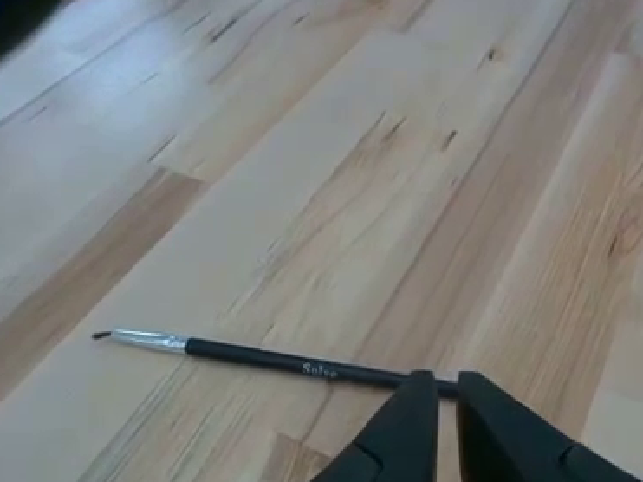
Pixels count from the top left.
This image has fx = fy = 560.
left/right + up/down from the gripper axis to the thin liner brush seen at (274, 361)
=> Left: 2.0 inches / down: 1.1 inches.
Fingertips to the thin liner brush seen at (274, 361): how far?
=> 3.7 inches.
